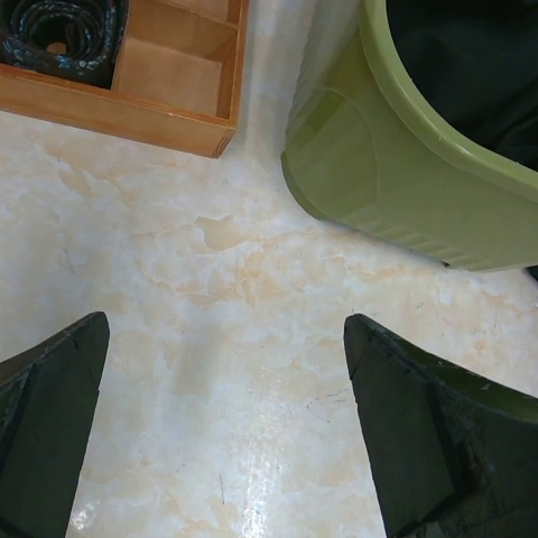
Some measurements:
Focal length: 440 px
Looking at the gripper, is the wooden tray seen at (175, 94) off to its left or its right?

Going by the photo, left.

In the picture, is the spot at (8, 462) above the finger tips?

No.

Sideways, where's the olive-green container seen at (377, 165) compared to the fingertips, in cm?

Around 8.9 centimetres right.

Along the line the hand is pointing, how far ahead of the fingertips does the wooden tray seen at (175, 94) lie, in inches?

Approximately 10.1 inches.

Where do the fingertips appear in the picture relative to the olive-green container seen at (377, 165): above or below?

In the picture, the fingertips are below the olive-green container seen at (377, 165).

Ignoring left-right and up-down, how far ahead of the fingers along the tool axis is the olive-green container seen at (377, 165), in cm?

The olive-green container seen at (377, 165) is 13.5 centimetres ahead.

